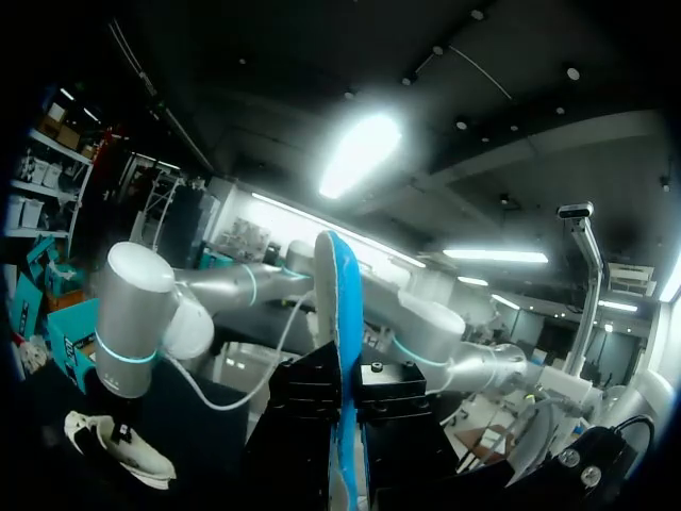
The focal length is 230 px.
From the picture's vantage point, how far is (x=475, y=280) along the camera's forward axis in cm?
640.7

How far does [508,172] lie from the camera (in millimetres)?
2361

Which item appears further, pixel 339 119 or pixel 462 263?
pixel 462 263

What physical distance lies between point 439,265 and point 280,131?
590.5cm

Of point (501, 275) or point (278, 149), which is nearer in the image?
point (278, 149)

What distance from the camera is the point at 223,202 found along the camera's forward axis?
5.752 meters

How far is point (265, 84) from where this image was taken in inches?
82.29

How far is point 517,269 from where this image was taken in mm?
4769

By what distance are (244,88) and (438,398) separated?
14.118 ft

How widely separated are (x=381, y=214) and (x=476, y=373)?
578.3 cm

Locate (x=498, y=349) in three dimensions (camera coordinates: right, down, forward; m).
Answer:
(0.396, 0.228, 0.461)

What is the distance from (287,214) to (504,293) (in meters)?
7.303

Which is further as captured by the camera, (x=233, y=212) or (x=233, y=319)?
(x=233, y=212)

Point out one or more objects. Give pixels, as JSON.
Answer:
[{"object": "insole", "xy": [342, 320]}]

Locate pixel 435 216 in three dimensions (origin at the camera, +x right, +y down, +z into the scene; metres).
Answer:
(1.982, -1.033, 4.720)

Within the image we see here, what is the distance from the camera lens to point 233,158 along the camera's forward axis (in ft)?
16.879

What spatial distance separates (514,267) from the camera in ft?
15.653

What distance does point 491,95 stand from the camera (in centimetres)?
132.7
